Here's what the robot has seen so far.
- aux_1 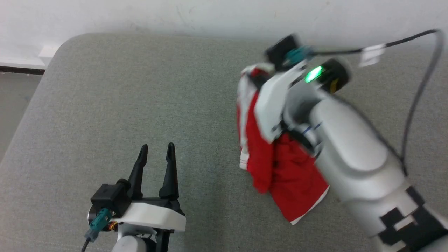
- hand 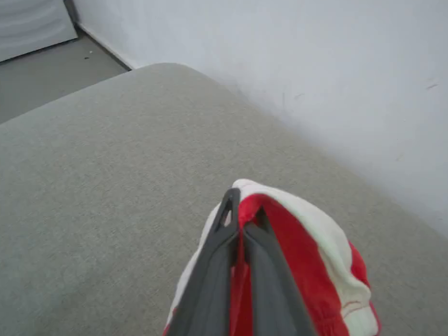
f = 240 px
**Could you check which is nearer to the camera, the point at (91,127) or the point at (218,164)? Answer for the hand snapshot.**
The point at (218,164)

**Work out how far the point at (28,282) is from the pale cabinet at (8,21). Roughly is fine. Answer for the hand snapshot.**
162 cm

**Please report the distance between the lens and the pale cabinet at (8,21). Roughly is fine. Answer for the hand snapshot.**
124 cm

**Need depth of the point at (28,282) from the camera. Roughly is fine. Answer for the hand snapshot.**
25 cm

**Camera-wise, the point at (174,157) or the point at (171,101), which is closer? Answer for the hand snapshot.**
The point at (174,157)

